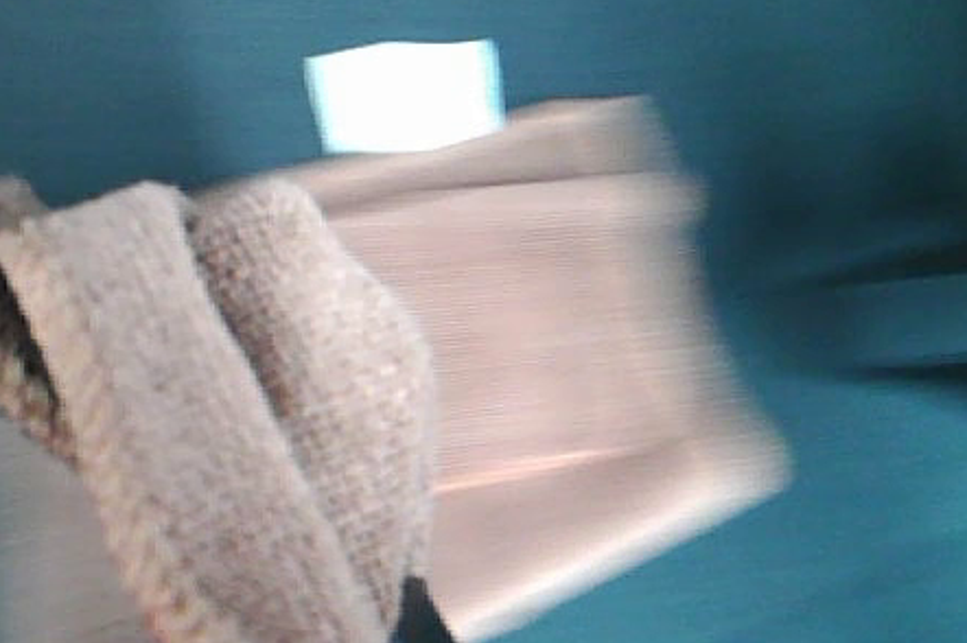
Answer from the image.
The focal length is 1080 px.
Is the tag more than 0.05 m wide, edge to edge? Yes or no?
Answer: No
